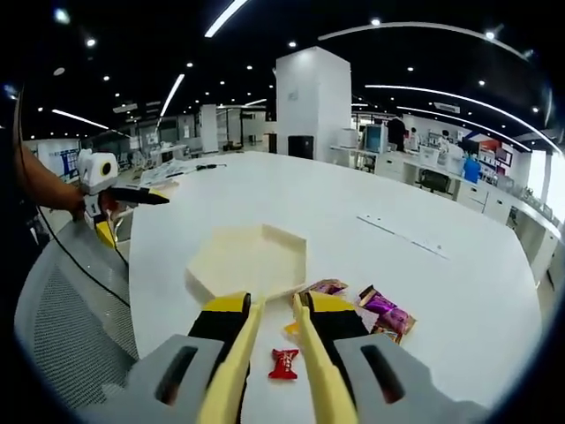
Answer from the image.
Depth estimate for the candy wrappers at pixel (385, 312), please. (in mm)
around 195 mm
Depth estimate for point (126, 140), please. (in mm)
around 4555 mm
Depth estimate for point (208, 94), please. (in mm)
around 4966 mm
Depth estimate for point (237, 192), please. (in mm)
around 714 mm
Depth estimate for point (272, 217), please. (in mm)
around 513 mm
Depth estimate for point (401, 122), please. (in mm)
around 3287 mm
